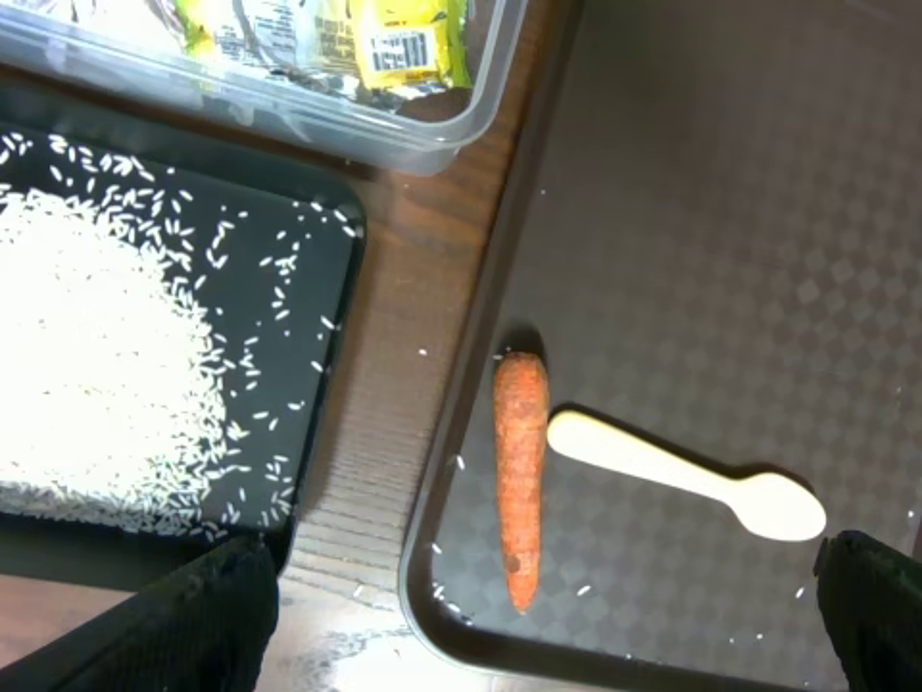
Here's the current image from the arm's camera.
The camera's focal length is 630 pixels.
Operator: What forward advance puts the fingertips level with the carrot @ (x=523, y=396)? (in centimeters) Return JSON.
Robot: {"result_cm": 17.9}
